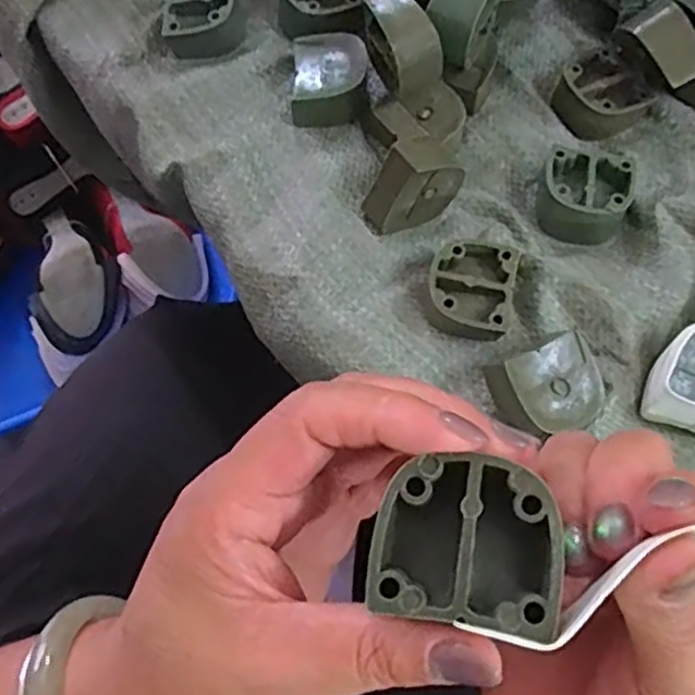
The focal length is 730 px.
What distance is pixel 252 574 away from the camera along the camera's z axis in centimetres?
18.9

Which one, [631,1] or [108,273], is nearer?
[631,1]

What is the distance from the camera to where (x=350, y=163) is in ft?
1.249

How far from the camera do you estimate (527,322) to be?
351mm

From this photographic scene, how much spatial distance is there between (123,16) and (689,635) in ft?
1.365

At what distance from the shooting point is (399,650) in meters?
0.173

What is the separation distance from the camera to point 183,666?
0.187 meters

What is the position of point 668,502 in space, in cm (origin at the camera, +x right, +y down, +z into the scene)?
(7.2, 3.5, 16.2)

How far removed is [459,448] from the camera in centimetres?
17.4

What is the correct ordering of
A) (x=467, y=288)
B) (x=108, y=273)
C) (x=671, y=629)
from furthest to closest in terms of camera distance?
1. (x=108, y=273)
2. (x=467, y=288)
3. (x=671, y=629)

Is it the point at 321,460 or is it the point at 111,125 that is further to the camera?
the point at 111,125

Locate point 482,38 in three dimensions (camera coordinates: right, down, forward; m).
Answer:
(0.072, -0.165, 0.388)

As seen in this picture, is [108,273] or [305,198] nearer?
[305,198]

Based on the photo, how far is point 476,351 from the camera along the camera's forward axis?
13.80 inches

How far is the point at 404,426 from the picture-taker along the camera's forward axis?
0.571ft

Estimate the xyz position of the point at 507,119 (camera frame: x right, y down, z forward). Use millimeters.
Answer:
(87, -124, 397)

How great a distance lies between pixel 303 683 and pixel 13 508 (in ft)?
0.979

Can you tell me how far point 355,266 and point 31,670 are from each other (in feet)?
0.724

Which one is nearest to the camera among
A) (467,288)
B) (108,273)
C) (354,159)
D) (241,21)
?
(467,288)

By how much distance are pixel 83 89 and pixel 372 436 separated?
0.338 m

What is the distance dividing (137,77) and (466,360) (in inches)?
9.34

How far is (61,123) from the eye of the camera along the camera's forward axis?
0.489 metres

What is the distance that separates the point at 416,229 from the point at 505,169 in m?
0.063
